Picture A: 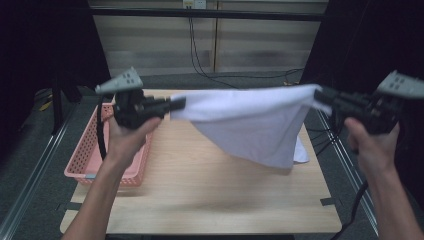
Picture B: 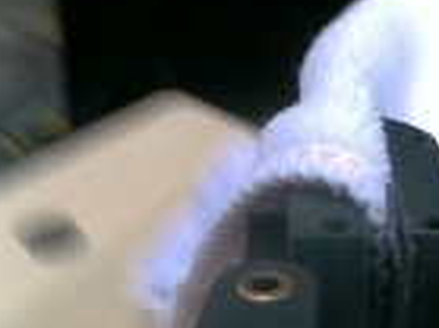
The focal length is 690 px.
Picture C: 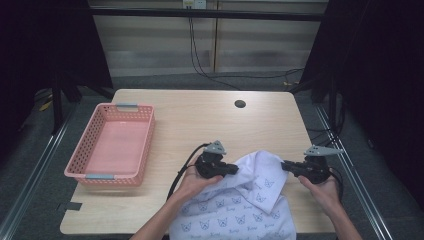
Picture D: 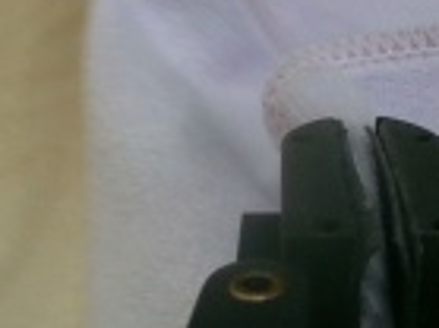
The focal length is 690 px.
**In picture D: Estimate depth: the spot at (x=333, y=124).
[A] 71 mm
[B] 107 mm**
B

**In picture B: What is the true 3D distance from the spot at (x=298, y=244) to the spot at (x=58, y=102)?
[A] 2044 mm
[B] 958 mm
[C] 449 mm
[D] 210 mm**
A

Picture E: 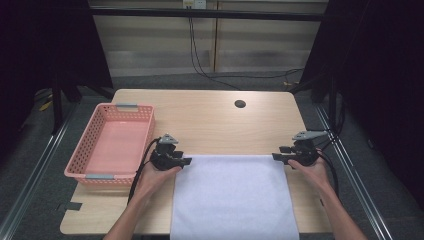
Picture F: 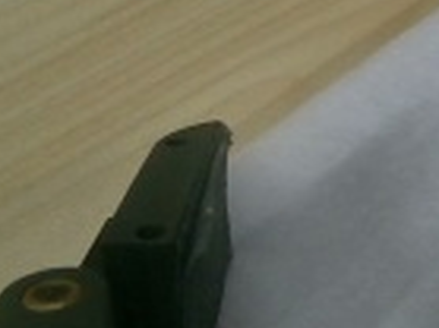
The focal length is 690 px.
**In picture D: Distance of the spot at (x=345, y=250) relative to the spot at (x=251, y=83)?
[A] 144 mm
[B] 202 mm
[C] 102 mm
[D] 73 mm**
C

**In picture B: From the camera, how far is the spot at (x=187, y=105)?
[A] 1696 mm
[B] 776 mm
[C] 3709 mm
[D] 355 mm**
B

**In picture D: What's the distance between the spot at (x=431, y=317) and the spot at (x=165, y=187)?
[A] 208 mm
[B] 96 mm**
B

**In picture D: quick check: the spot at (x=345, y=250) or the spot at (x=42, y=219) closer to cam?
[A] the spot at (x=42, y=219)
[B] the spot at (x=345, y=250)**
B

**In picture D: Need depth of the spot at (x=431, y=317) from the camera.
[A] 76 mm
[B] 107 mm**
A

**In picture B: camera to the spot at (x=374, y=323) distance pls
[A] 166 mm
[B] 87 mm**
B

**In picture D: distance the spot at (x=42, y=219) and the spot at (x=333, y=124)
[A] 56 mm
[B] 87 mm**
B

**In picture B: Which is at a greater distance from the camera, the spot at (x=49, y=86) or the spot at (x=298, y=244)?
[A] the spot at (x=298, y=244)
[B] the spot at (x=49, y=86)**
B

